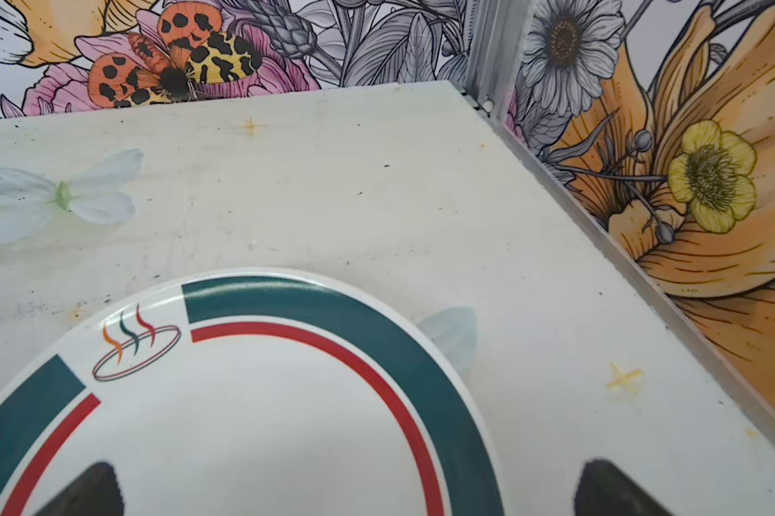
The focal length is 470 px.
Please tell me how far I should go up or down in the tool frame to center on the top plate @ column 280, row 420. down: 6.0 centimetres
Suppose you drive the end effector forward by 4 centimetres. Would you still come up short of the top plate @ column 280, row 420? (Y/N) Y
